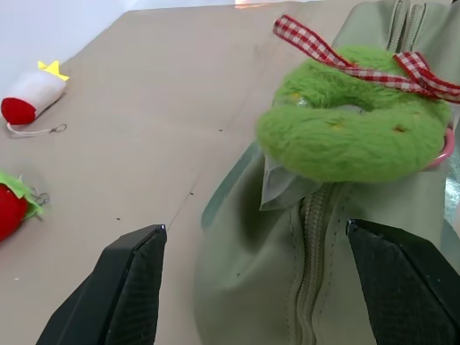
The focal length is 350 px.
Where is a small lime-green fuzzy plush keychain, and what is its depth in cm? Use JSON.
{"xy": [383, 140], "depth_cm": 9.4}
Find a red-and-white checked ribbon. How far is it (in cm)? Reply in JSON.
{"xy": [421, 82], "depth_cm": 10.9}
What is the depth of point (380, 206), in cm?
11.3
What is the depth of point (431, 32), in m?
0.18
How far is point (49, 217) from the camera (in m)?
0.37
